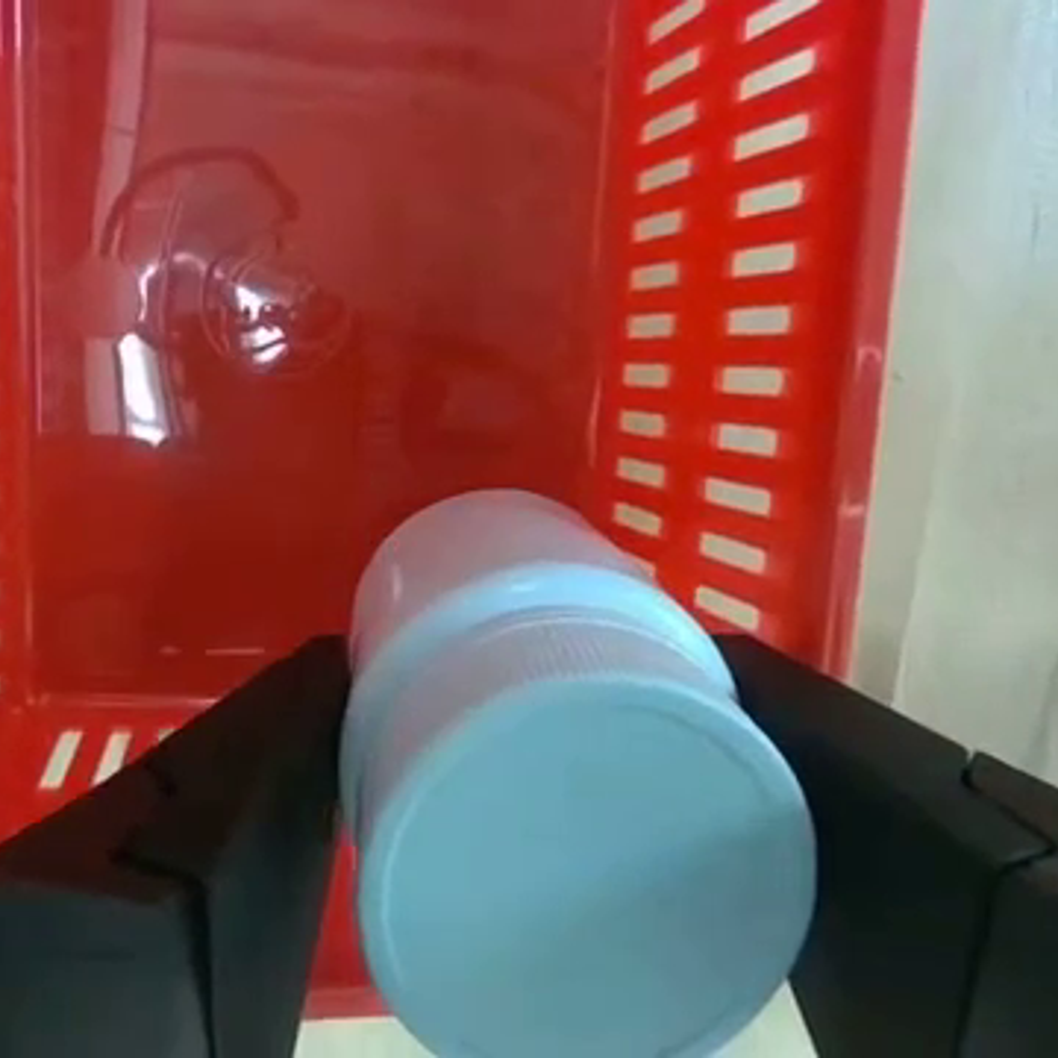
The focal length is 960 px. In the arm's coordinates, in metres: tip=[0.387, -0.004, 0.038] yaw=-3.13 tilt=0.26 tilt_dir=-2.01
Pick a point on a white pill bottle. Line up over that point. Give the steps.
White pill bottle: pixel (559, 794)
Spot straight below the gripper: (546, 690)
Offset right in the image ≈ -0.008 m
Offset up in the image ≈ 0.005 m, ignoring height (the point only appears below the landing spot because of the viewpoint)
Image right, in the arm's axes = (cos(yaw), sin(yaw)) = (cos(-3.13), sin(-3.13)) = (-1.000, -0.012)
Image up, in the arm's axes = (-sin(yaw), cos(yaw)) = (0.012, -1.000)
Move = offset right · image right + offset up · image up = -0.008 · (-1.000, -0.012) + 0.005 · (0.012, -1.000) = (0.008, -0.005) m
Target = tip + move = (0.387, -0.004) + (0.008, -0.005) = (0.395, -0.009) m
Distance to move = √(0.008² + (-0.005)²) = 0.009 m
Lined up before the move (within 0.02 m)? 0.009 < 0.02, so yes
